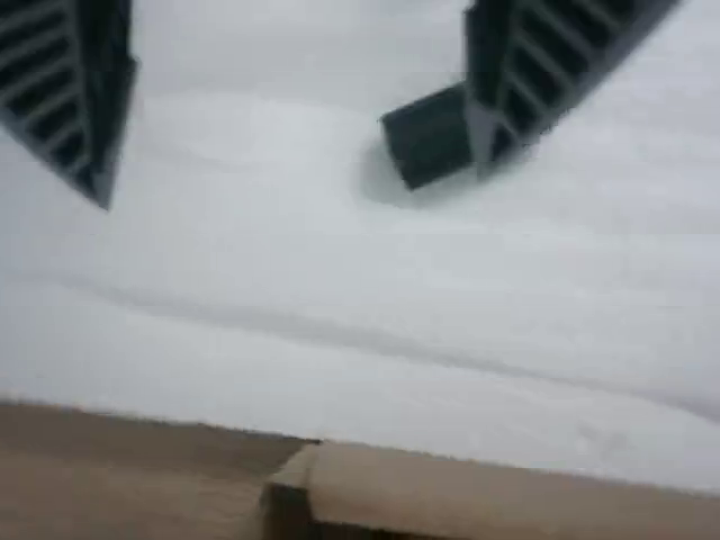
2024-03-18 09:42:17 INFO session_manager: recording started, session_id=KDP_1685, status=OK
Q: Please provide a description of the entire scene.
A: Two dark, ribbed gripper fingers extend into the top of the view over a white, slightly creased surface. A short, dark object lies beside the right-hand finger and is partly hidden by it. Brown material resembling cardboard runs along the bottom edge.
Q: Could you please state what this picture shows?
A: The picture shows a gripper's two ribbed fingers above a white surface with a small dark object on it and brown, cardboard-like material at the near edge.
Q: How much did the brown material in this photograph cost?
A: The photograph cannot show its cost.
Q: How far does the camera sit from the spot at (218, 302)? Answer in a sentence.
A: I'd say 25.4 centimetres.
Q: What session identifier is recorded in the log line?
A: KDP_1685
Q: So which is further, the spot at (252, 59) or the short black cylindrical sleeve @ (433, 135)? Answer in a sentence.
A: That would be the spot at (252, 59).
